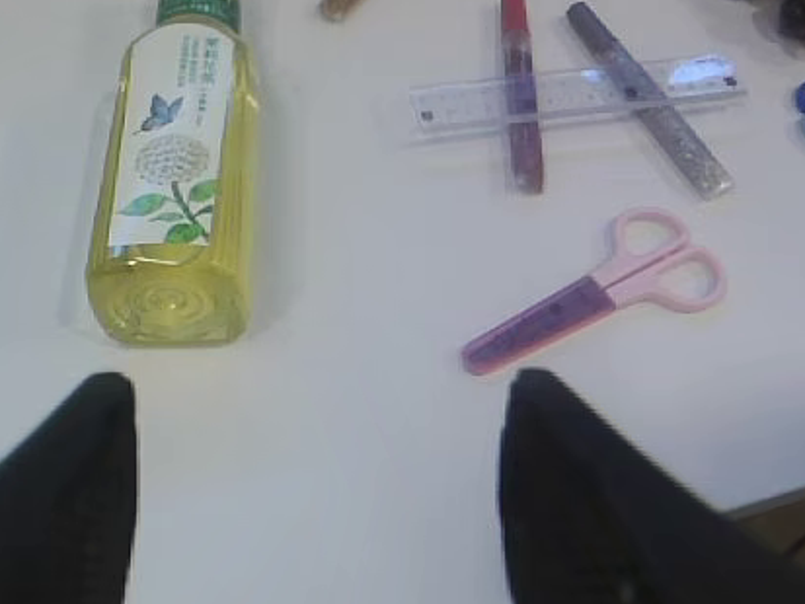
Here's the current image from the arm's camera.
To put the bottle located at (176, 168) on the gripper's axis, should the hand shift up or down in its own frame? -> down
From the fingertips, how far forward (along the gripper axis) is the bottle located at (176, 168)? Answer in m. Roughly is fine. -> 0.25
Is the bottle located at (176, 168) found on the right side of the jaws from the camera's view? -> No.
